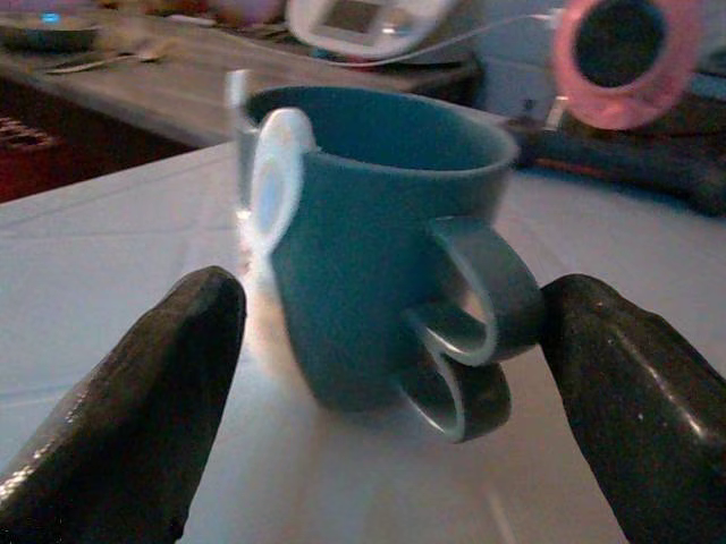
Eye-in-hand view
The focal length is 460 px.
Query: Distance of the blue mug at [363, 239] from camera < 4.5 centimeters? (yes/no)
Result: No
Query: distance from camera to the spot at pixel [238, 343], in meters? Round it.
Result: Approx. 0.09 meters
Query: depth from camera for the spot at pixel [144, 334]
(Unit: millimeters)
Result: Approx. 67 millimeters
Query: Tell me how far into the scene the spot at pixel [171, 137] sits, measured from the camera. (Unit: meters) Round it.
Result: Approx. 0.39 meters
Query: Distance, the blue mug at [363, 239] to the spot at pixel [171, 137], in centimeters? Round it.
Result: Approx. 35 centimeters
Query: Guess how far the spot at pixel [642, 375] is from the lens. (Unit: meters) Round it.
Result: Approx. 0.07 meters
